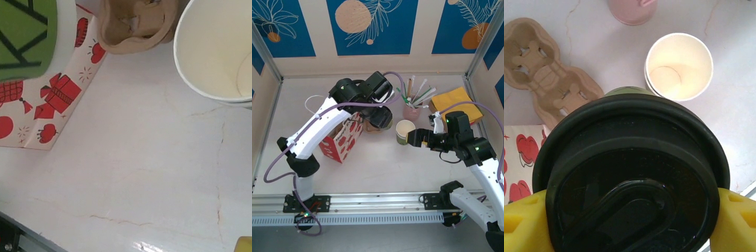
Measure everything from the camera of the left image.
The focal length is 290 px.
> Which way and how far, horizontally and vertically, to line the fingers up with the open cup at (250, 42)?
1. 14.1 cm to the left / 4.0 cm up
2. 14.1 cm to the left / 4.0 cm down
3. 14.1 cm to the right / 4.0 cm up
4. 14.1 cm to the right / 4.0 cm down
3.
> Find the distance between the open cup at (250, 42) and the camera.
1. 25.3 cm
2. 39.7 cm
3. 16.1 cm
1.
